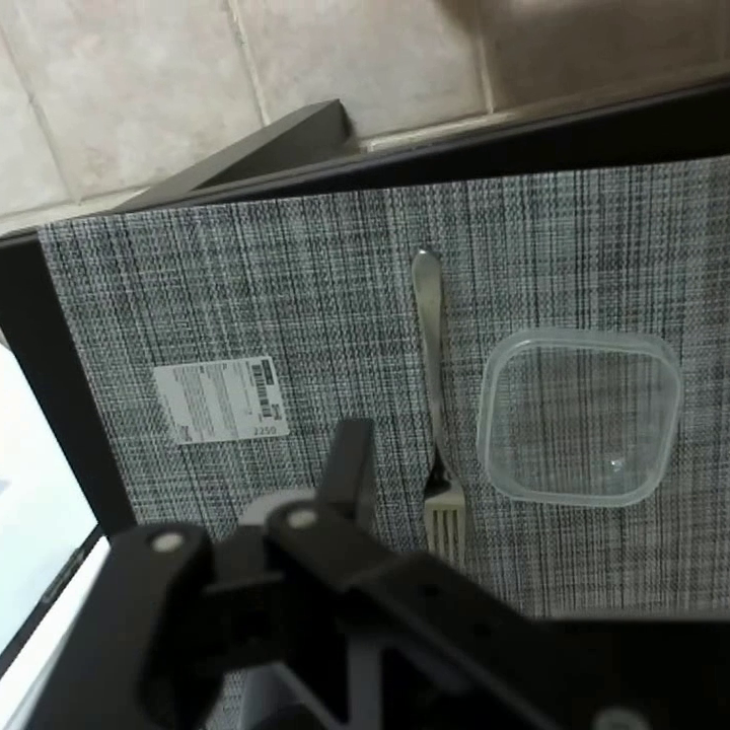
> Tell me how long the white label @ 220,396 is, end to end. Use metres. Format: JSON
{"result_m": 0.061}
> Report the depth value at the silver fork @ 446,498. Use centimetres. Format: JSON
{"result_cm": 39.1}
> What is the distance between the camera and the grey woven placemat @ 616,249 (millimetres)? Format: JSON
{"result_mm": 332}
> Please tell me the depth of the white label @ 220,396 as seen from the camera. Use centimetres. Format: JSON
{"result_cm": 37.4}
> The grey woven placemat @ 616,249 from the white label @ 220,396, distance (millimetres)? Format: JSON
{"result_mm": 205}
